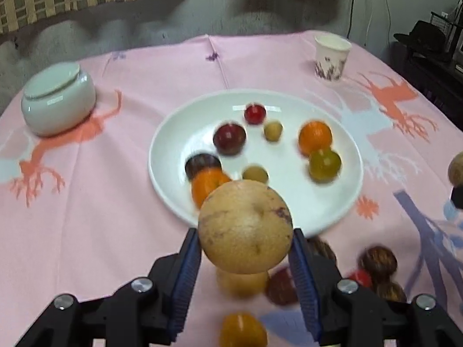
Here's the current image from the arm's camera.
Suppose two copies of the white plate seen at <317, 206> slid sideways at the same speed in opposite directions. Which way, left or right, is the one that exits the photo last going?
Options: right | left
left
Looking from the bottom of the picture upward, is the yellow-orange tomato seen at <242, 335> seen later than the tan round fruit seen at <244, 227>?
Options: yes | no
no
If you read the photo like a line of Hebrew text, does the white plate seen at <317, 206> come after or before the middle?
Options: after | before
before
